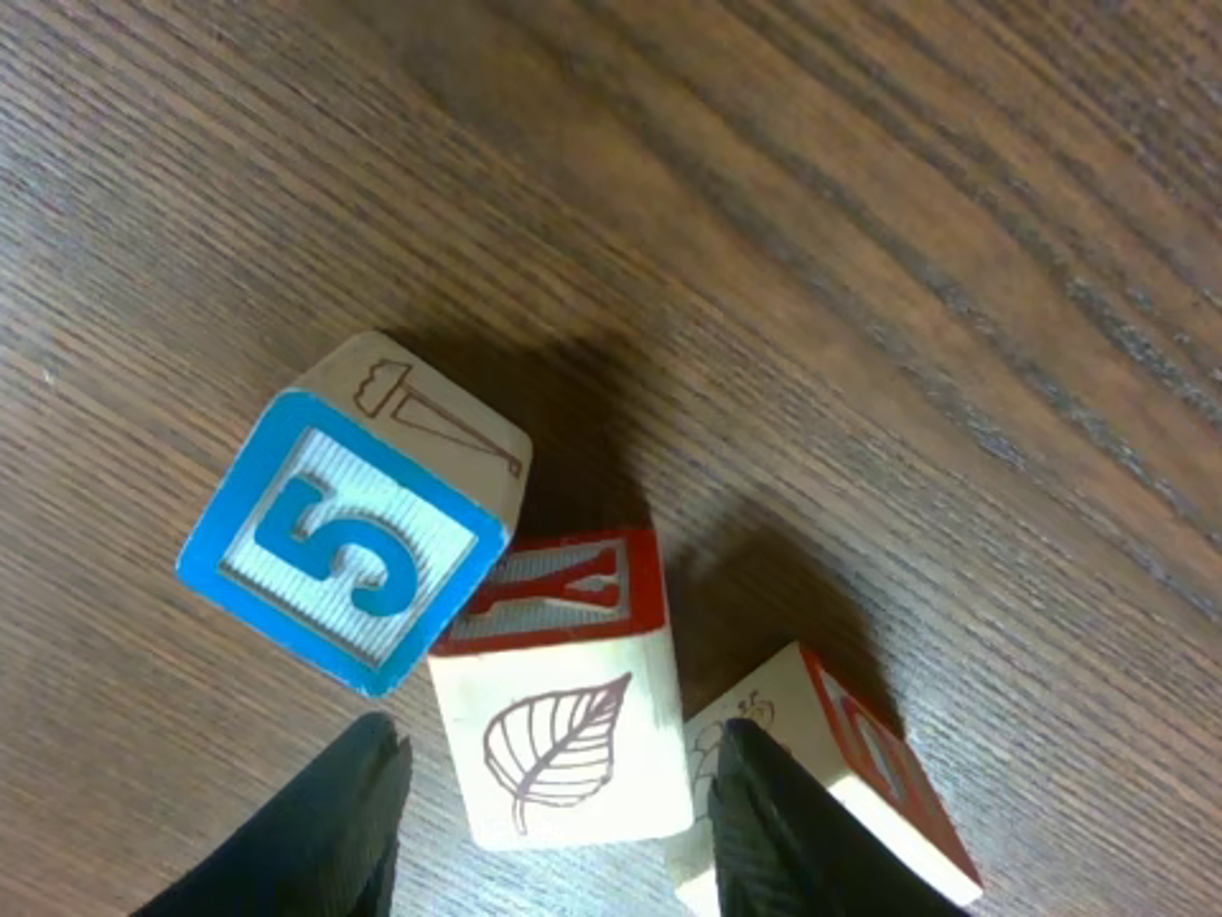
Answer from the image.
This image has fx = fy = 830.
The span of the small wooden block near (551, 661) from edge to edge is 0.03 meters.
By my estimate, the small wooden block near (551, 661) is 0.10 meters from the camera.
